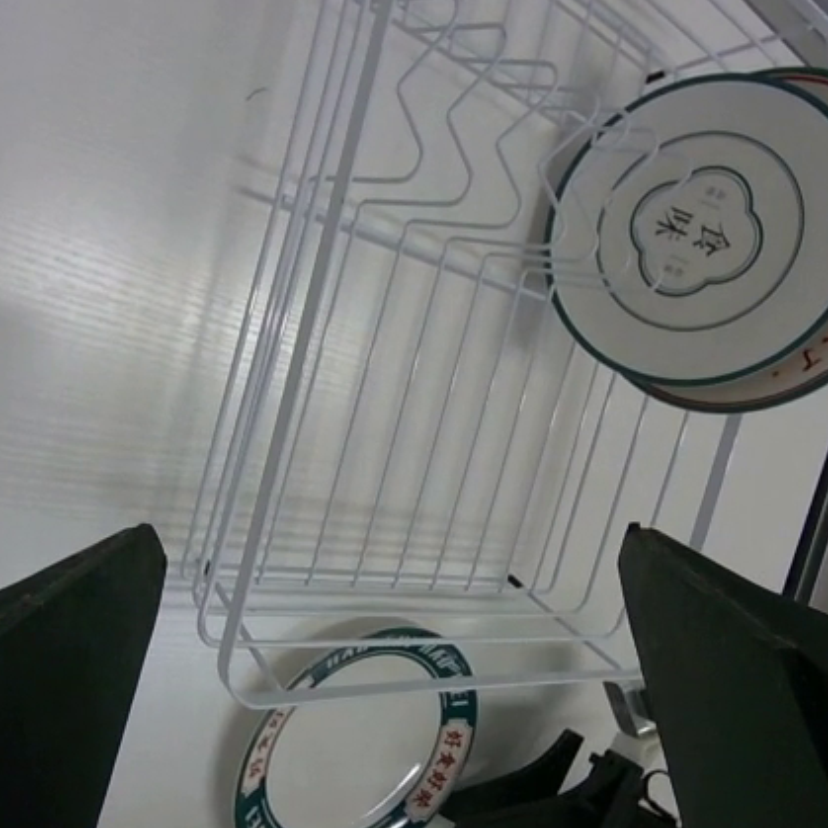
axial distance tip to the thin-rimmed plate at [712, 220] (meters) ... 0.301
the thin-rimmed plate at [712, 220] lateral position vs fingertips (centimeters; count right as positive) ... 17.6
